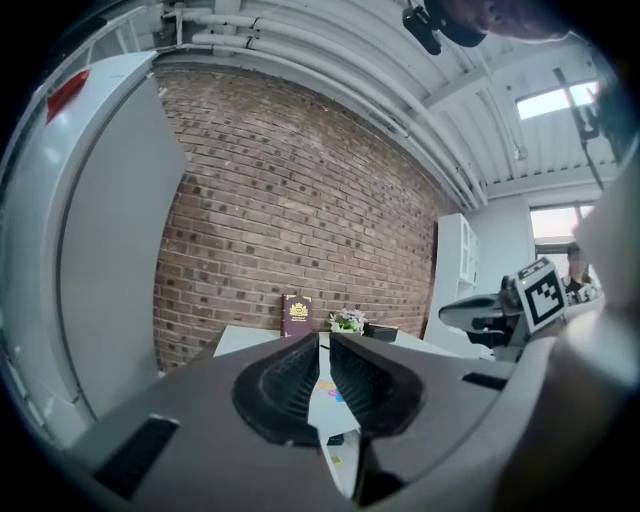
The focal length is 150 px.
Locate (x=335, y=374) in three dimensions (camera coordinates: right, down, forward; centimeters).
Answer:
(0.9, 8.8, 9.4)

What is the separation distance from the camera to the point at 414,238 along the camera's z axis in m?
1.289

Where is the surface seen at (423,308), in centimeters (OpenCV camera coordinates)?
(105.6, 55.4, 136.5)

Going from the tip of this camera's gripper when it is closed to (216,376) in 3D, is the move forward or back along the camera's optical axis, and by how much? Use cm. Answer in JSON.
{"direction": "back", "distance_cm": 6.5}

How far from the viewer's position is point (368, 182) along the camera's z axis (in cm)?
106.0

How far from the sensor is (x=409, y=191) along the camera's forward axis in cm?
129.0

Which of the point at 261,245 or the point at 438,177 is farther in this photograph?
the point at 438,177

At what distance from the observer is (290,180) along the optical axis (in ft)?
2.653

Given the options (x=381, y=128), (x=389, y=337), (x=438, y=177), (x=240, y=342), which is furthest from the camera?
(x=438, y=177)

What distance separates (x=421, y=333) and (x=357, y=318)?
47.02 inches

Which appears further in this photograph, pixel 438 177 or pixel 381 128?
pixel 438 177

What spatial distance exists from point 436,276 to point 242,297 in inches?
67.14

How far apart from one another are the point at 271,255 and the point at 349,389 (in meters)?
0.749

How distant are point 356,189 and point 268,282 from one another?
0.844 metres

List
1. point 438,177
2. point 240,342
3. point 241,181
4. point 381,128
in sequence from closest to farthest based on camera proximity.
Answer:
1. point 240,342
2. point 241,181
3. point 381,128
4. point 438,177

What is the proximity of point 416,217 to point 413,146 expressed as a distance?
808mm

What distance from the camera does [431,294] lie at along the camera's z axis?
1439mm

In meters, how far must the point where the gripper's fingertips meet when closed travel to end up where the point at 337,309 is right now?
0.867

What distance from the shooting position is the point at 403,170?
1272 millimetres

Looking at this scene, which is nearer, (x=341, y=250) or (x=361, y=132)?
(x=341, y=250)

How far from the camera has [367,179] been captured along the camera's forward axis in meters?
1.055

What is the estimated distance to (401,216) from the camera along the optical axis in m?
1.212

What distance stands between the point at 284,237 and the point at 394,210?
36.93 inches

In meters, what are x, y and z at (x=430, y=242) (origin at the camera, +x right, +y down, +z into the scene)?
(1.163, -0.145, 1.425)

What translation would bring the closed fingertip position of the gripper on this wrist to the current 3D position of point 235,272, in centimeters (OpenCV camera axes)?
(-44.3, 3.0, 57.7)

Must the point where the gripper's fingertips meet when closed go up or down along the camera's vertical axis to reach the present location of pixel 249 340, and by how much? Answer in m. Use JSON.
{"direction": "down", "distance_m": 0.328}

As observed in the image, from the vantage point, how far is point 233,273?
68.3 cm
